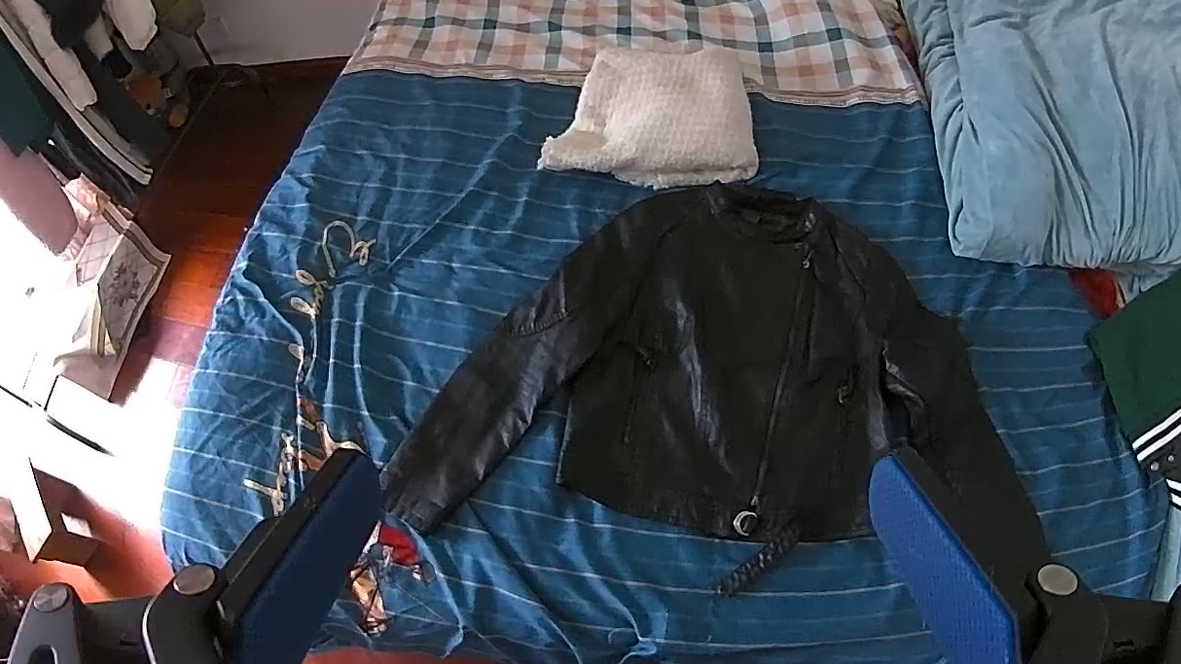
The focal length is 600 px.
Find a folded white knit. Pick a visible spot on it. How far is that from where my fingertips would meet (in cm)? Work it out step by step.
Where the fingertips would meet: at (619, 428), depth ~ 13.1 cm
Folded white knit: at (666, 123), depth ~ 84.7 cm
Forward = object depth - fingertip depth = 84.7 - 13.1 = 71.6 cm
Right of the fingertips ~ 6.7 cm
Down from the fingertips ~ -25.1 cm
Distance = sqrt(forward**2 + right**2 + down**2) = sqrt(71.6**2 + 6.7**2 + (-25.1)**2) = 76.2 cm
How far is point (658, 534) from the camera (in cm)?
63.2
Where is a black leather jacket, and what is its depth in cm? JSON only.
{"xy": [715, 357], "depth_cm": 73.8}
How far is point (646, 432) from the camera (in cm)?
69.4
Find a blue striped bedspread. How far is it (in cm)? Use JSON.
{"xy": [423, 221], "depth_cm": 85.3}
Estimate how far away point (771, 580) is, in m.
0.60
